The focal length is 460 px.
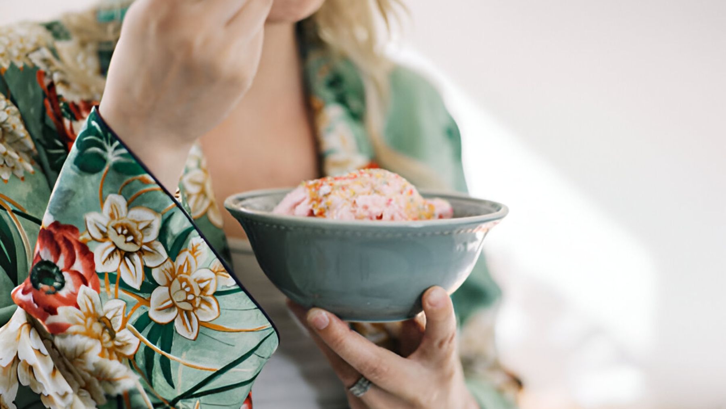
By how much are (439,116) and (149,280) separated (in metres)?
0.69

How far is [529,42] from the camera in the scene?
1188mm

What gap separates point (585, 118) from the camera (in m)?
1.24

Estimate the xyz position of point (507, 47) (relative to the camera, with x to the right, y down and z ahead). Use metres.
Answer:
(0.37, -0.40, 1.19)

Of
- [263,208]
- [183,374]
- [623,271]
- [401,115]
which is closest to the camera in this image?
[183,374]

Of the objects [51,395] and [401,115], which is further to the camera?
[401,115]

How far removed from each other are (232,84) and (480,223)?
0.22m

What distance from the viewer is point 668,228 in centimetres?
132

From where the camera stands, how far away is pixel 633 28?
1.18 m

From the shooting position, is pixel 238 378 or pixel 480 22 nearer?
pixel 238 378

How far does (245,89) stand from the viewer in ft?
1.15

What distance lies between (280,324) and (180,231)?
1.10 ft

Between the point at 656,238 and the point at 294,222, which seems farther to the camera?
the point at 656,238

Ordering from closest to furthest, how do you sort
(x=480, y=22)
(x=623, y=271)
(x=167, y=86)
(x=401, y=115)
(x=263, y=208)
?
1. (x=167, y=86)
2. (x=263, y=208)
3. (x=401, y=115)
4. (x=480, y=22)
5. (x=623, y=271)

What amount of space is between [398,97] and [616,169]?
2.39 feet

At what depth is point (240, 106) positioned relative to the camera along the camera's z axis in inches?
32.3

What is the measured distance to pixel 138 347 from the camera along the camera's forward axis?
1.20 ft

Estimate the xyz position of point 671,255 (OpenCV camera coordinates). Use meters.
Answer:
(0.88, 0.15, 1.33)

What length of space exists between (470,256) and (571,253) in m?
1.08

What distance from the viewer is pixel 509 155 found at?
126 cm

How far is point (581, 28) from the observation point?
118 centimetres

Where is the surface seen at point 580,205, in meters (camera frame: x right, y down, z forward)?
(0.61, 0.00, 1.31)

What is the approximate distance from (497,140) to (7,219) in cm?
108
